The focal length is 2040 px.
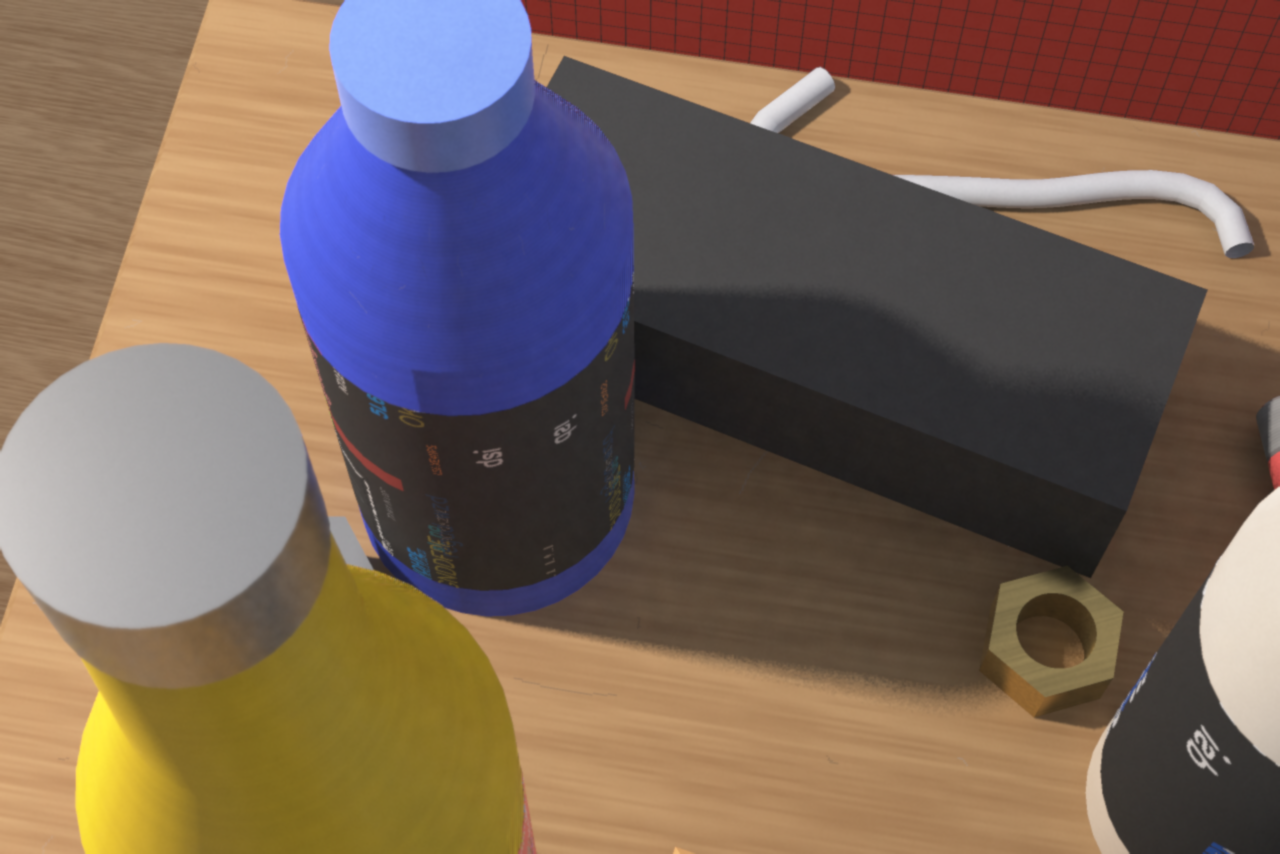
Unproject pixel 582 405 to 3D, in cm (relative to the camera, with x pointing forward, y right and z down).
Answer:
(36.3, -1.0, -0.4)

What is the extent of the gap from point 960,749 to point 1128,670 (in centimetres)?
4.0

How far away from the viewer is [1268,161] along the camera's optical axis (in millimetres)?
486

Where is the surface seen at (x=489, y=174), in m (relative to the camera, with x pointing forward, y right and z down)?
(0.315, -0.023, -0.039)

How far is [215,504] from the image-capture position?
0.634ft

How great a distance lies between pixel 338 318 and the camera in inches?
13.18

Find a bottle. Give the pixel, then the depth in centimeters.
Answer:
(468,305), 32.6 centimeters

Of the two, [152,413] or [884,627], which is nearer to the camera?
[152,413]

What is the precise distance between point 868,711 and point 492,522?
9.4cm

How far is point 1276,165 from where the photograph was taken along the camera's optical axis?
485 mm

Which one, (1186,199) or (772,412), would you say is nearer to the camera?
(772,412)

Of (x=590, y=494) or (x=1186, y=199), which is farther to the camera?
(x=1186, y=199)

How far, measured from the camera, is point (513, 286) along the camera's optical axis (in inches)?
12.87

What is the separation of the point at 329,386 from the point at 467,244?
0.06 m

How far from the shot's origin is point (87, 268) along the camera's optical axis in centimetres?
123.0

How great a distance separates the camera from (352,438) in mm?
379

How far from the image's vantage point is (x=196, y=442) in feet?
0.64

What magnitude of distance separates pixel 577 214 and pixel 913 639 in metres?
0.15
